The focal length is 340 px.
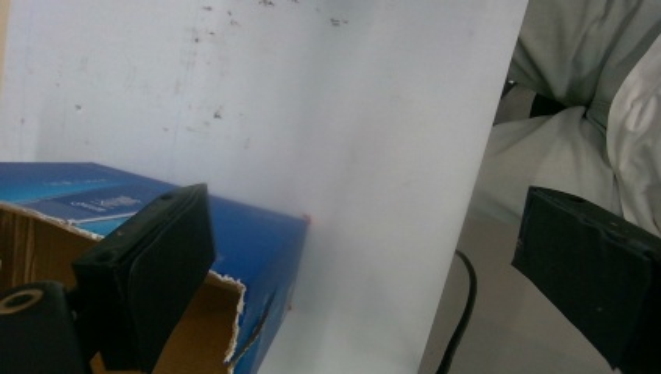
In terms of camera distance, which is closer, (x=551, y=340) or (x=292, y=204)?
(x=292, y=204)

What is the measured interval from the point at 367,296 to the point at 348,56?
0.232 metres

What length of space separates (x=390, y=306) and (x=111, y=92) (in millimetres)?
357

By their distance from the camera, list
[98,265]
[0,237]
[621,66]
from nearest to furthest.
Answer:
1. [98,265]
2. [0,237]
3. [621,66]

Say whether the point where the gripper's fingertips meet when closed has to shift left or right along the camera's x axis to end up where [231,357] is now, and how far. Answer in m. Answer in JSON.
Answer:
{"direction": "left", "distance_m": 0.062}

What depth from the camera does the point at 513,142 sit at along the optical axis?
0.434 m

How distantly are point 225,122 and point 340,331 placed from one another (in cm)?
24.0

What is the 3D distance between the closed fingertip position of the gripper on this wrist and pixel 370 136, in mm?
215

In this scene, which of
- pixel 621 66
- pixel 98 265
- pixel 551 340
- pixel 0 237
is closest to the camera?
pixel 98 265

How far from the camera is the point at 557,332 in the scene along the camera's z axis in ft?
3.129

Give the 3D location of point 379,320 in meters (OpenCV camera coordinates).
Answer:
(0.049, 0.132, 0.337)

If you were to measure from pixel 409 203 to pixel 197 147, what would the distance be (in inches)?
8.55

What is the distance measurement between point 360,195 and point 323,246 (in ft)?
0.208

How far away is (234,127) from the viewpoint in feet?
1.096

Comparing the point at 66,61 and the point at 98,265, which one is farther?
the point at 66,61

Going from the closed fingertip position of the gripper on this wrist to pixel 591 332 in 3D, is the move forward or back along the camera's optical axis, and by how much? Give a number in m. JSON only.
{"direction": "back", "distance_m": 0.042}

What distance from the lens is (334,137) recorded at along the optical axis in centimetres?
32.4

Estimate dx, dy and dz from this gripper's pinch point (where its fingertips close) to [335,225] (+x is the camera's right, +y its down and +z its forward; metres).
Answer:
(-0.005, 0.030, 0.218)

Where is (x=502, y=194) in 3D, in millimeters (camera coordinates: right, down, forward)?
(217, 8, 425)

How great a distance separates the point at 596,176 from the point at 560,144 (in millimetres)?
55

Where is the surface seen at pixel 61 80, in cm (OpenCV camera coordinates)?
(-28.2, -11.2, 35.1)

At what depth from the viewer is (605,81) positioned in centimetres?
41.0

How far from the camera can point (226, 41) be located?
32.7 cm

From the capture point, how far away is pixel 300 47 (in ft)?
1.047

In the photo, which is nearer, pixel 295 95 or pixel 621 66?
pixel 295 95

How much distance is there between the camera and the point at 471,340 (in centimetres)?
98.4

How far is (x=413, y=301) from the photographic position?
33.1 centimetres
